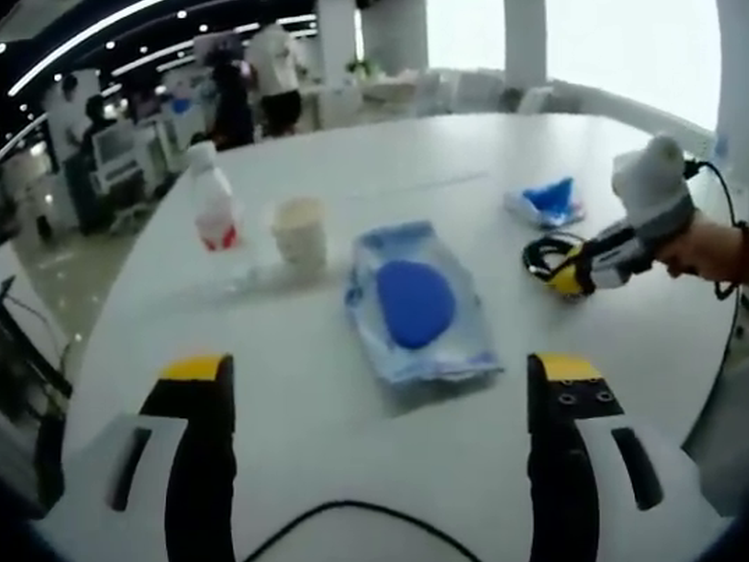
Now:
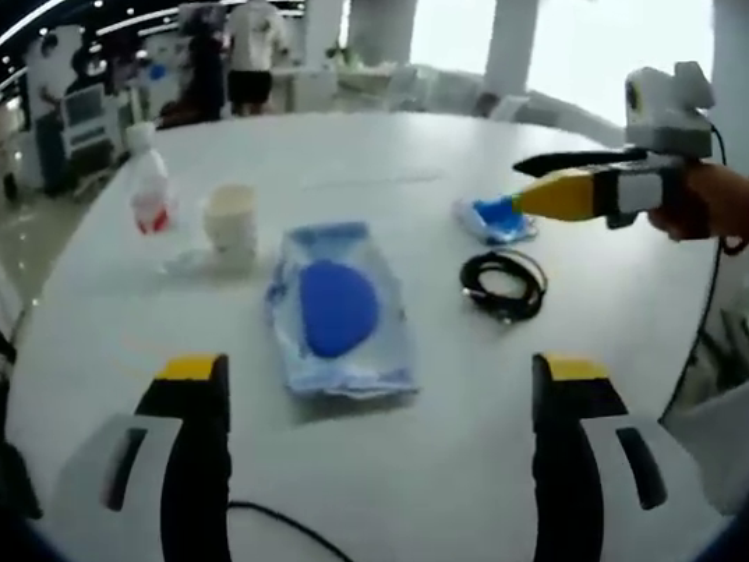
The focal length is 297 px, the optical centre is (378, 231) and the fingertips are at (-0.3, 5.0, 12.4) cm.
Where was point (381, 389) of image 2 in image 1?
[472, 371]
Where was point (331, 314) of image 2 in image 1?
[411, 309]
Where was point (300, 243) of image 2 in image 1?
[370, 247]
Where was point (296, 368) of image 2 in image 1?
[386, 362]
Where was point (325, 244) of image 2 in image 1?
[394, 245]
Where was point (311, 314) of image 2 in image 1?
[392, 311]
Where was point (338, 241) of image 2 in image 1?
[406, 241]
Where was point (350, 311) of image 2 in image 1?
[429, 304]
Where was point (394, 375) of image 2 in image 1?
[479, 358]
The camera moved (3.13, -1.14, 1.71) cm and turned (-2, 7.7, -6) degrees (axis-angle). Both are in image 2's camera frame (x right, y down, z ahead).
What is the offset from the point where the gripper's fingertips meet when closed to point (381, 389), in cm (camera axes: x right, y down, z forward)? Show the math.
In image 1: (472, 371)
Lens distortion: too large to triangulate
Depth by eye ≈ 20.4 cm
Right of the camera ≈ 0.3 cm
Down from the camera ≈ 12.1 cm
From the fingertips = (right, down, depth) - fingertips = (0.3, 12.1, 20.4) - (-0.3, 5.0, 12.4) = (0.6, 7.1, 8.0) cm
Would the fingertips close on that exact spot? no
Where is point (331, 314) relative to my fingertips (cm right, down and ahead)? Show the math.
In image 1: (411, 309)
Lens distortion: too large to triangulate
Depth by eye ≈ 26.6 cm
Right of the camera ≈ -4.4 cm
Down from the camera ≈ 7.7 cm
From the fingertips = (right, down, depth) - fingertips = (-4.4, 7.7, 26.6) - (-0.3, 5.0, 12.4) = (-4.1, 2.7, 14.2) cm
Would the fingertips close on that exact spot? no
